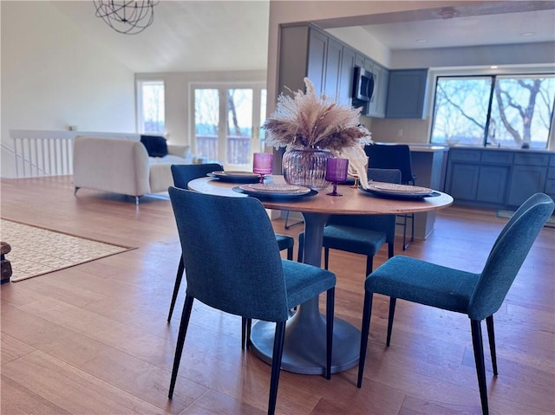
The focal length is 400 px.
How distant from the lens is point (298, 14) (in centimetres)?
407

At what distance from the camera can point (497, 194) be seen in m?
5.83

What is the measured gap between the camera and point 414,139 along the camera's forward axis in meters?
6.98

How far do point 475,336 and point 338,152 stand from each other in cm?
88

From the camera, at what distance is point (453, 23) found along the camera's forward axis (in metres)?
4.99

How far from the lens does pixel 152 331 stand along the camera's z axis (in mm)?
1985

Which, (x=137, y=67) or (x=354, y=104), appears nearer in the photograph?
(x=354, y=104)

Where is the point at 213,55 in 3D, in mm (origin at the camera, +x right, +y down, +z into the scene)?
(-1242, -2956, 7836)

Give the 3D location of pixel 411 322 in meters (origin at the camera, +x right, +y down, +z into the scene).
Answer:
(0.73, 0.63, 2.19)

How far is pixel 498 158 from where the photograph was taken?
5.75 m

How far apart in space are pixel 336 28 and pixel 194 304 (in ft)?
12.0

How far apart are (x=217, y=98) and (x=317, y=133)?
744cm

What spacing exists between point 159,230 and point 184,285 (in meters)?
1.45

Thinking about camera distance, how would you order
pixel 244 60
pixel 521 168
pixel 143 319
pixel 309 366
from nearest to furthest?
1. pixel 309 366
2. pixel 143 319
3. pixel 521 168
4. pixel 244 60

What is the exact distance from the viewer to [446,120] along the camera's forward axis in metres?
6.82

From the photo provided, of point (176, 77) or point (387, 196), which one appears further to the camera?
point (176, 77)

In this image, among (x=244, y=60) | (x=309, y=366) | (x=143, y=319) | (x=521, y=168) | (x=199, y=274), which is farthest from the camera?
(x=244, y=60)

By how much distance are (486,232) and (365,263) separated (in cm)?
204

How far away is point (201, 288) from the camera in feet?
4.60

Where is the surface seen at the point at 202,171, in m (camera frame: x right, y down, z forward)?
(-0.42, -0.20, 2.25)

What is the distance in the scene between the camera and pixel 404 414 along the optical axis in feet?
4.76

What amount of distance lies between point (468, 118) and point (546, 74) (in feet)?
3.89

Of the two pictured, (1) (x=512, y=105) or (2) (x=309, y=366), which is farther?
(1) (x=512, y=105)
